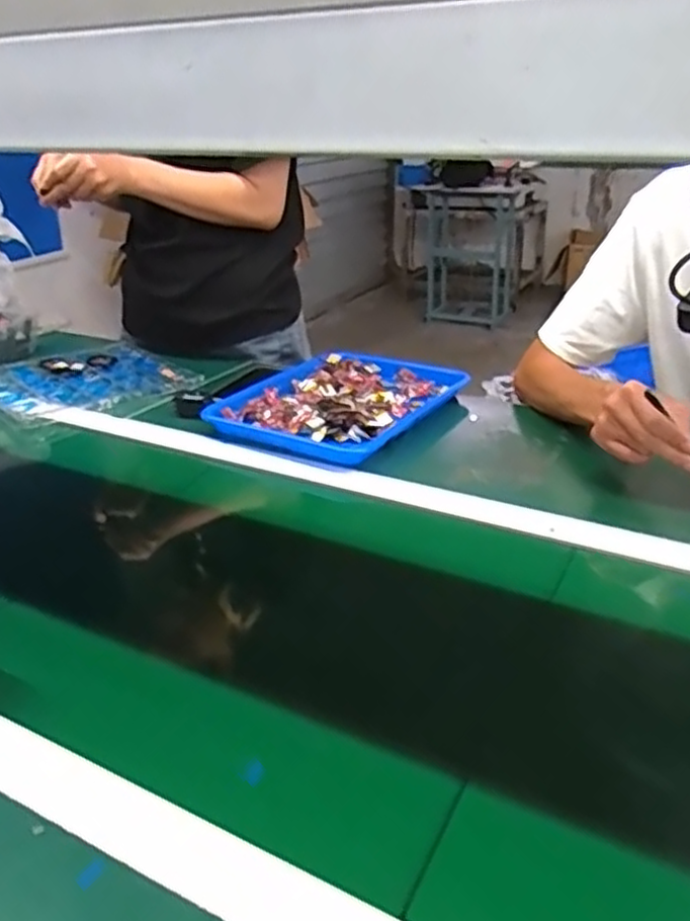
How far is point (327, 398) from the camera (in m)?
0.980
